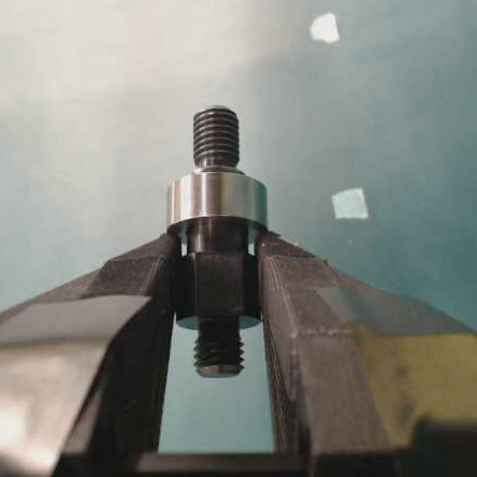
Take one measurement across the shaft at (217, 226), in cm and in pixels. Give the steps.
True size ≈ 6.2 cm
Endpoints: (217, 106), (217, 376)
Size in the image = 376 − 106 = 270 px
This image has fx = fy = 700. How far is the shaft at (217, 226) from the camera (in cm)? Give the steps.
Depth = focal length × true size ÷ size in the image = 700 × 6.2 ÷ 270 = 16.1 cm
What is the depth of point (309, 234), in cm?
21.7
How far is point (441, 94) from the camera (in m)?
0.215
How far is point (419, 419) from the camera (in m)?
0.070
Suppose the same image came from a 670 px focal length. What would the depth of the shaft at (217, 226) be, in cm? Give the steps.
Depth = focal length × true size ÷ size in the image = 670 × 6.2 ÷ 270 = 15.4 cm
